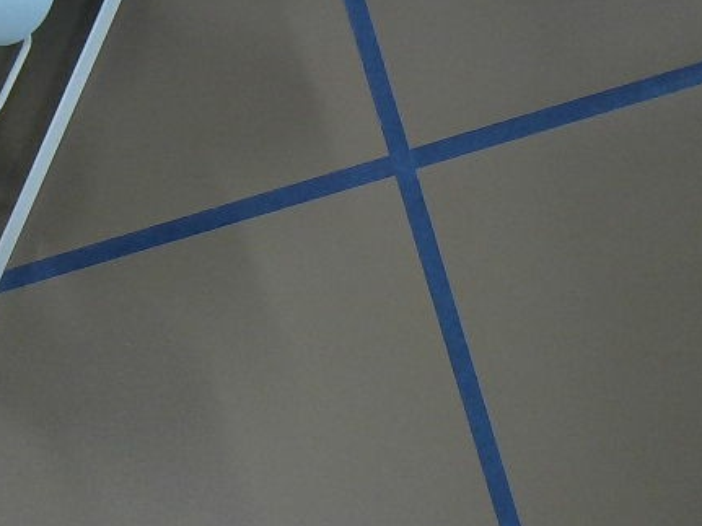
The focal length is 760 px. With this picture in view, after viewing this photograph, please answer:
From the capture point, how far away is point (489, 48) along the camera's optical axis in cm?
35.0

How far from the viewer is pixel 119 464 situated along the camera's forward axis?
1.222 feet

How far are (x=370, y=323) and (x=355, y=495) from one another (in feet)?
0.27

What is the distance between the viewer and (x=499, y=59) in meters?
0.35

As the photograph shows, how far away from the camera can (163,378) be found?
368mm

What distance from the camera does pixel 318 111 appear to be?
1.167ft

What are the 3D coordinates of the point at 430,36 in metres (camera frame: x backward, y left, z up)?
(-0.351, -0.037, 0.106)

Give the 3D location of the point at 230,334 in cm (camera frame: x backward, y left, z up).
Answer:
(-36.5, 5.8, -3.4)

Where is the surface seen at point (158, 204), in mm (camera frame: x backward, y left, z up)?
(-362, 92, 28)

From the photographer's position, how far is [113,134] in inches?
14.20

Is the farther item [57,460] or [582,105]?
[57,460]

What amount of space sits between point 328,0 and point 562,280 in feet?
0.56

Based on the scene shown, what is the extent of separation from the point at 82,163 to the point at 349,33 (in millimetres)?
142

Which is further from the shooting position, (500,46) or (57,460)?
(57,460)

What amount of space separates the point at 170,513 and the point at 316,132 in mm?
198

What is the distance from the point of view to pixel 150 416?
370 mm

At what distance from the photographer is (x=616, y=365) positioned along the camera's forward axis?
1.172 feet

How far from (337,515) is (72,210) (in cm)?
19.4

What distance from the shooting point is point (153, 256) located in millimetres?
364

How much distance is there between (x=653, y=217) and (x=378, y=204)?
0.13 m
